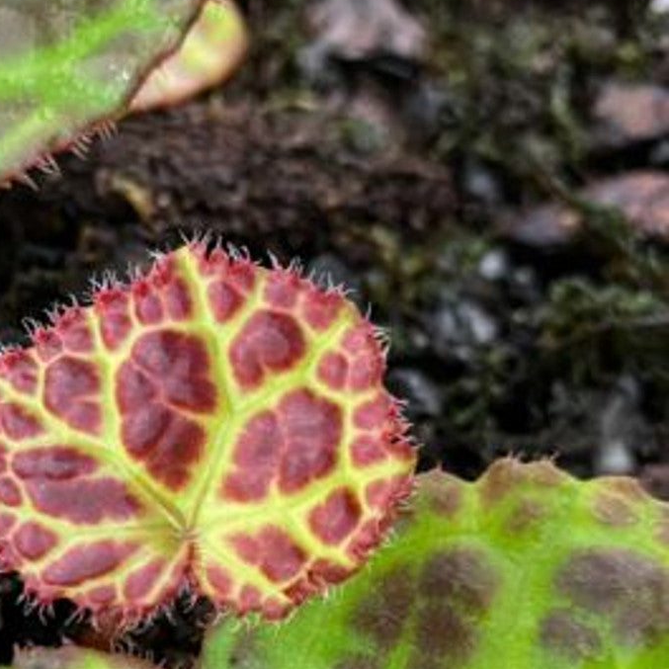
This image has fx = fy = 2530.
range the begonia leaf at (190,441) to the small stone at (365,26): 8.4 centimetres.
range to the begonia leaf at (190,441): 16.3 centimetres.
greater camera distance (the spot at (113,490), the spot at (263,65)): The spot at (263,65).
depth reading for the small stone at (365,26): 23.6 centimetres.
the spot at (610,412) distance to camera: 21.1 centimetres.
